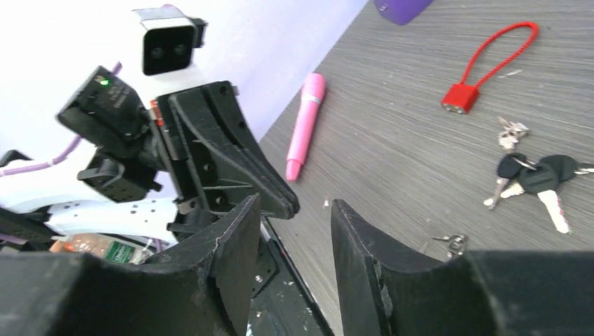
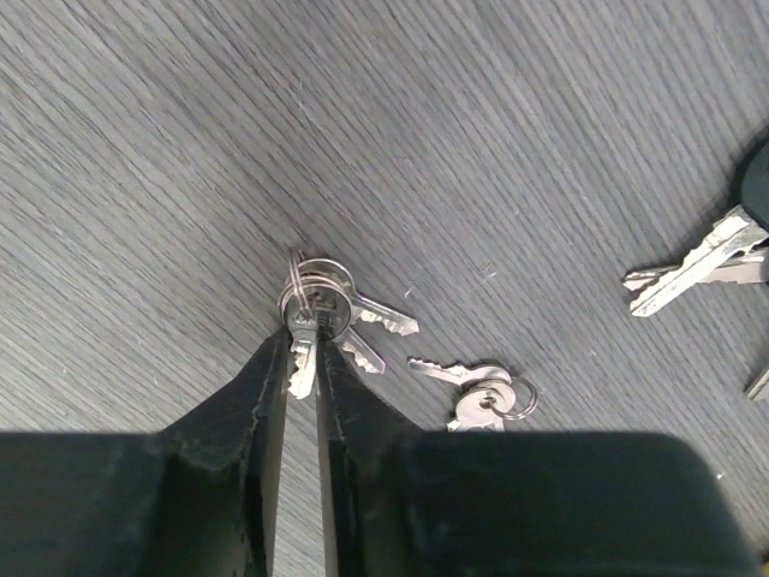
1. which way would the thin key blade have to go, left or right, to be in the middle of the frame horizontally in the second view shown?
left
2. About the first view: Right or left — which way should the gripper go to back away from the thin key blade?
left
